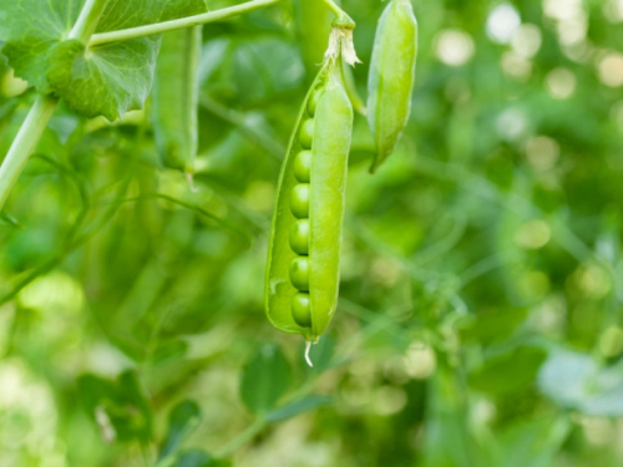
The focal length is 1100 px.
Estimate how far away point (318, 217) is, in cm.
27.7
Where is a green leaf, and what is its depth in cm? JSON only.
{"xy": [118, 406], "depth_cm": 39.5}
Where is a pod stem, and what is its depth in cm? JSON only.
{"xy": [342, 46], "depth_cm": 28.7}
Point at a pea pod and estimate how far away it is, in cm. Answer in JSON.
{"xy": [310, 212], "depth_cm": 27.8}
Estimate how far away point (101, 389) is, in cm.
39.5
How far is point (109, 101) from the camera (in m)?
0.280
